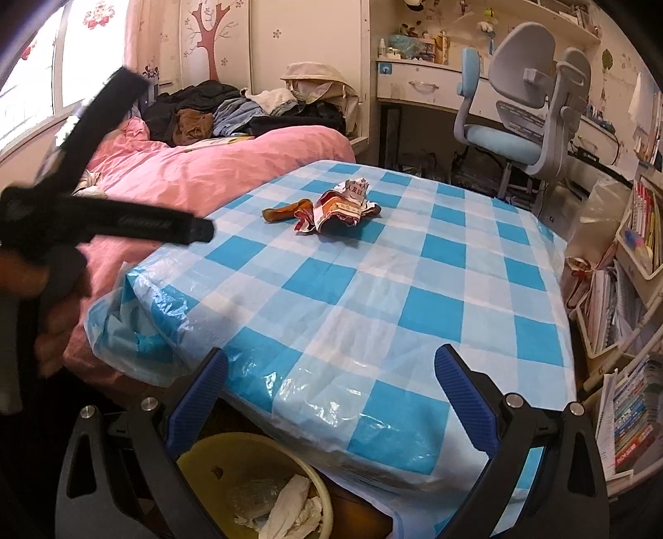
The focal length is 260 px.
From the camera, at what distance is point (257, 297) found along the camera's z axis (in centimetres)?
23.0

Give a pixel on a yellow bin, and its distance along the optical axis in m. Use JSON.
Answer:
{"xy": [265, 485], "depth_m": 0.355}

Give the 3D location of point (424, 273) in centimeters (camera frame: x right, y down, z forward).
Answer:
(9.9, -0.6, 25.9)

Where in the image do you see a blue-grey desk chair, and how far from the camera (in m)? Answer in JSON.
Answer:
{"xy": [504, 143], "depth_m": 0.551}

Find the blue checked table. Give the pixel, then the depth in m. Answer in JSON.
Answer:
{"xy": [373, 299], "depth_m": 0.231}

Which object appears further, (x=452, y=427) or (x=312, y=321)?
(x=312, y=321)

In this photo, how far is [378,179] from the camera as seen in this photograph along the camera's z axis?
47.2cm

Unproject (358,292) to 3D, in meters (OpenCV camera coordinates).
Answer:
(0.025, 0.013, 0.238)

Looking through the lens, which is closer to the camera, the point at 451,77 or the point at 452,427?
the point at 452,427

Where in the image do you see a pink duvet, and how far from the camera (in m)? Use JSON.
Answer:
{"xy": [215, 169], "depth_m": 0.429}

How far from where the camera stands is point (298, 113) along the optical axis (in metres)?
0.85

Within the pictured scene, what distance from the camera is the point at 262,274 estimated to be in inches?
10.11

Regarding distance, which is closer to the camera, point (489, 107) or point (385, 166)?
point (489, 107)

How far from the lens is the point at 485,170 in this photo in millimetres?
1226

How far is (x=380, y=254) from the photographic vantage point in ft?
0.94

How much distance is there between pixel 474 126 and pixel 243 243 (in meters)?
0.84

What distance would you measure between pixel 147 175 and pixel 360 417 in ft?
2.23

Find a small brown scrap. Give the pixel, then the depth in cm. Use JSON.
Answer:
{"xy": [286, 212], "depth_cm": 34.3}

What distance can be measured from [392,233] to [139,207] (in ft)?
0.93

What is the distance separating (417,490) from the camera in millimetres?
121

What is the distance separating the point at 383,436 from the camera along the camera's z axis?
13.4cm

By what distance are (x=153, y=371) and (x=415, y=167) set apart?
1442mm
